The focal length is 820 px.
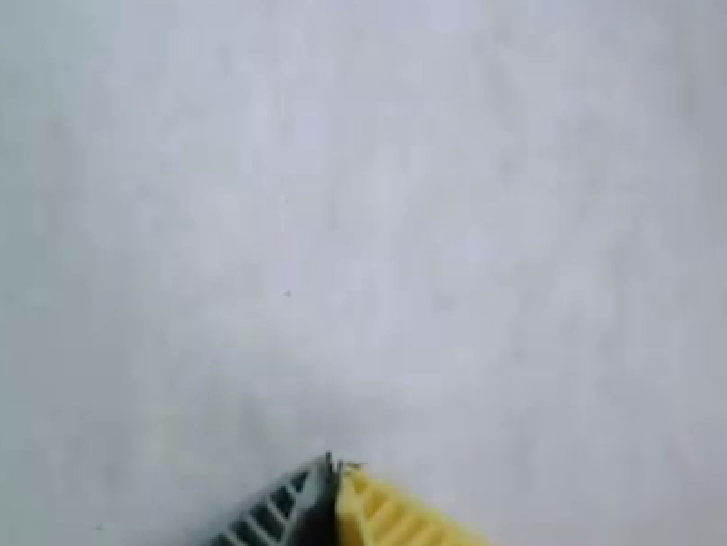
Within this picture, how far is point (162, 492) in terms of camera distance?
0.470 ft

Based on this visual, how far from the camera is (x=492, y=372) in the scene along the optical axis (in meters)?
0.144

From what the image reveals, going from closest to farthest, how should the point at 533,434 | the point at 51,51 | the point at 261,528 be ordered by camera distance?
the point at 261,528 < the point at 533,434 < the point at 51,51

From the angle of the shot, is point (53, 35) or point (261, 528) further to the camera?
point (53, 35)

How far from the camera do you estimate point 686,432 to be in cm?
13.8

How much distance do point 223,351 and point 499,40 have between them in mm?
79

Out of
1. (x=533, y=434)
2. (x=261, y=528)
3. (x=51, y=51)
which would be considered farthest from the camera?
(x=51, y=51)

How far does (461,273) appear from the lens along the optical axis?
14.9 cm

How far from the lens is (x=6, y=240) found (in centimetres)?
15.8

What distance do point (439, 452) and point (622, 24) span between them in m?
0.088

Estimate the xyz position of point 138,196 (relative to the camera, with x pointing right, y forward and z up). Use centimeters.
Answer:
(-4.3, 15.8, 1.4)

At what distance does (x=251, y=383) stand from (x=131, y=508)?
0.030m

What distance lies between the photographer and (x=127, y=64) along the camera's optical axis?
166 mm

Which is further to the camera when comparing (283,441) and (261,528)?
(283,441)

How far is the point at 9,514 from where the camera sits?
14.5cm

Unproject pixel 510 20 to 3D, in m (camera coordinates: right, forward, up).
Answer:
(0.028, 0.161, 0.049)

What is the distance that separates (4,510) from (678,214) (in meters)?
0.132

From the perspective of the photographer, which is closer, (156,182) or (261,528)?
(261,528)

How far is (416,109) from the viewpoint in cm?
15.8

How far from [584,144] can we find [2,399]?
0.383 feet

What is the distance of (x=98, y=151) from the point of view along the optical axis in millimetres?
161

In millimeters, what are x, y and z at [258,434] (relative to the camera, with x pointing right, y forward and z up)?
(-19, 144, -29)

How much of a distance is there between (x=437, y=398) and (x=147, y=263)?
0.060 meters
